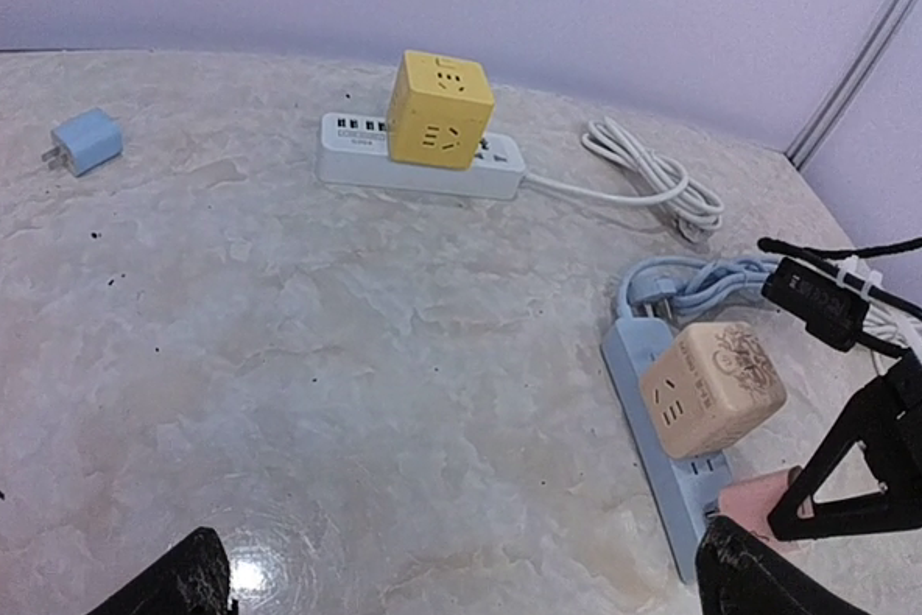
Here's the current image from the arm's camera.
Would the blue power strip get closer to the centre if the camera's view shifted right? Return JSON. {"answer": "yes"}
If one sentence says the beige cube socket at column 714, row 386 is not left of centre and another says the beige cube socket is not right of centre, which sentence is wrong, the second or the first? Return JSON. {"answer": "the second"}
